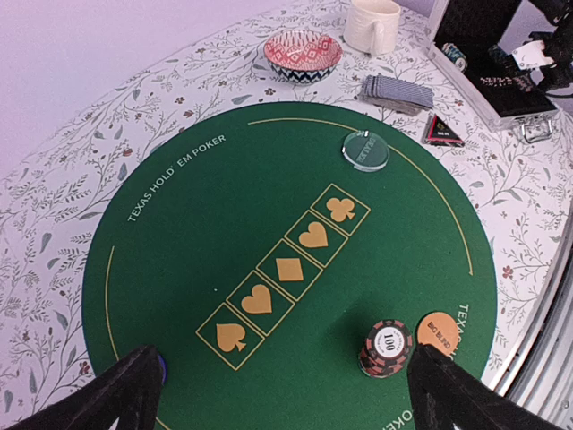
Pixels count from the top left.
If the picture loses rows of pixels from its bottom, does the dealer puck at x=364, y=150 outlast the cream mug?
no
Assuming x increases rightward, does the case at x=470, y=24 have a smaller x-coordinate than the image's centre pixel?
no
Pushed sideways the long way to the frame's border, which border does the case at x=470, y=24 hit, left or right?
left
